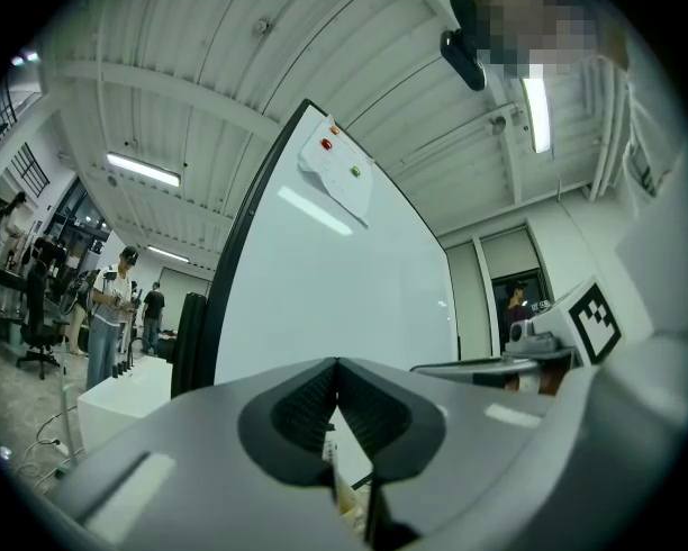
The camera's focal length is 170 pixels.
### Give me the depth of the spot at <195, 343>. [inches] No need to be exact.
approximately 4 in

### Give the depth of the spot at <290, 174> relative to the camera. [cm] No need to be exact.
approximately 24 cm

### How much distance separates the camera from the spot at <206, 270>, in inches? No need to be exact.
approximately 166 in

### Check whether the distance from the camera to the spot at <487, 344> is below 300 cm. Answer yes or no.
yes

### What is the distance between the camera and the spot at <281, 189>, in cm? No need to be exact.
approximately 22 cm

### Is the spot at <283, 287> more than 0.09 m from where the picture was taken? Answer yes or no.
yes

